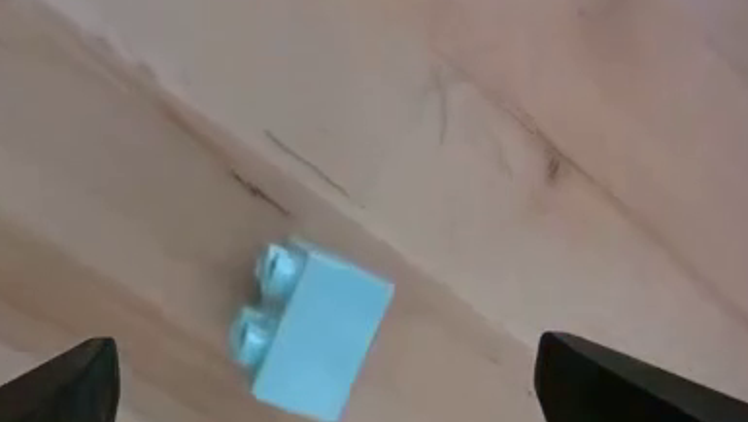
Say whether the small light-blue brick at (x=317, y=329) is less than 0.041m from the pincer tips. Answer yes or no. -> Yes.
